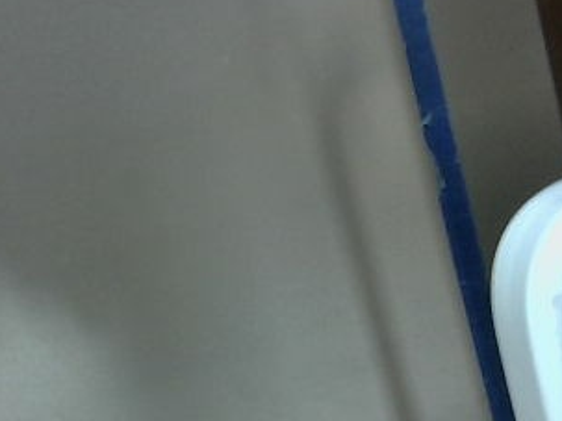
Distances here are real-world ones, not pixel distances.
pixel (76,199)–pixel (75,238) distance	1.2 centimeters
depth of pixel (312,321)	29.0 centimeters
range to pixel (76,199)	26.7 centimeters
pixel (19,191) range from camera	26.3 centimeters
